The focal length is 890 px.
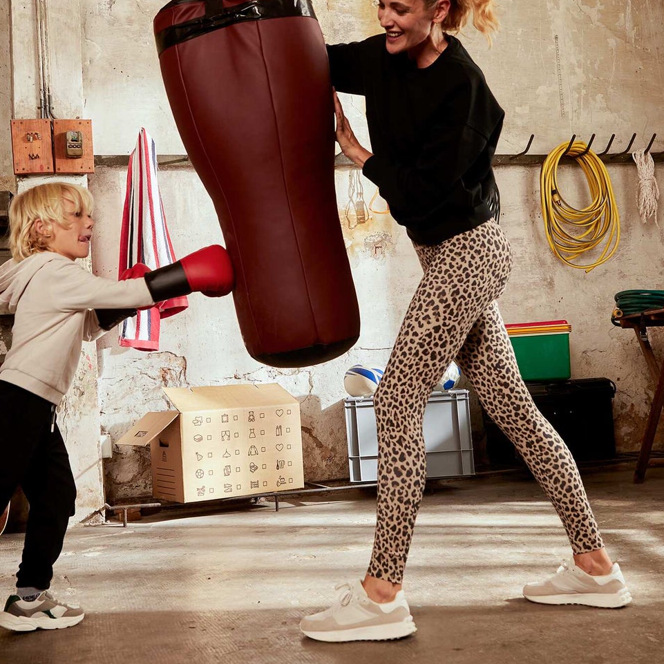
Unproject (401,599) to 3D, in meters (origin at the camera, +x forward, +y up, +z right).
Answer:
(2.02, -0.59, 0.15)

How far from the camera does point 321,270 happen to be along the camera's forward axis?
201cm

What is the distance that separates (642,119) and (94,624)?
15.5ft

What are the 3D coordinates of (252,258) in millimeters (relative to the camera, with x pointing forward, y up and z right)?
(1987, 164, -178)

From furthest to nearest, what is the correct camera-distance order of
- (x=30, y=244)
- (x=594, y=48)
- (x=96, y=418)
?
(x=594, y=48)
(x=96, y=418)
(x=30, y=244)

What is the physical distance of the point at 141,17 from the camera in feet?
16.0

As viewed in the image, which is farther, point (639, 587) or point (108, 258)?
point (108, 258)

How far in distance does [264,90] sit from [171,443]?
103 inches

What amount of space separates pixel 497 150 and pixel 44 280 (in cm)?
409

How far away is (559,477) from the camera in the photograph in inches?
85.7

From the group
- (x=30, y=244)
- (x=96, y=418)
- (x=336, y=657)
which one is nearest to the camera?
(x=336, y=657)

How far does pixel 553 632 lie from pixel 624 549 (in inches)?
39.2

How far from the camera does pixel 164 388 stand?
4.49m

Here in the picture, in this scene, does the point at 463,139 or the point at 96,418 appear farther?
the point at 96,418

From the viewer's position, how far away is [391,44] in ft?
6.63

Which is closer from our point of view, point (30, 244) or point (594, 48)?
point (30, 244)

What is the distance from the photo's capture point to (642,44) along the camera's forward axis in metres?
5.70

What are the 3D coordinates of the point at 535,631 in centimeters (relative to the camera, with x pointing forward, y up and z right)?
(201, -65, 44)

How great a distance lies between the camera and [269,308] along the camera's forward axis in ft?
6.50

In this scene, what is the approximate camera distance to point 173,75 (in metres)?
1.99

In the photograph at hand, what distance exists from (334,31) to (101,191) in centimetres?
167

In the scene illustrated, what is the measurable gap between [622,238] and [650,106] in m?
0.88

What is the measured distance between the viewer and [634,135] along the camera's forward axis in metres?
5.62
